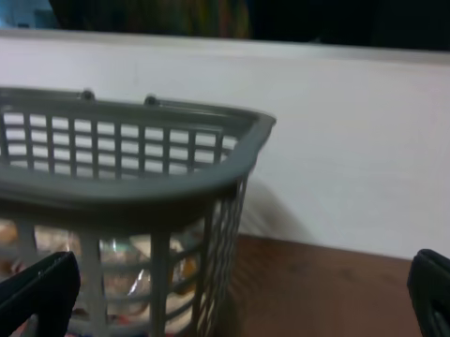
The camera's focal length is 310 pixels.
Question: Must the end effector translate rightward to align with the basket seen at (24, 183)? Write 1 for yes and 0 for no.
Answer: 0

Question: What's the approach distance from the fingertips to the basket? Report lengths in cm. Tell me briefly.
Answer: 3.5 centimetres or so.

Question: camera image wise should i go up or down to be aiming at the basket
Tell me briefly.
Answer: The answer is up.

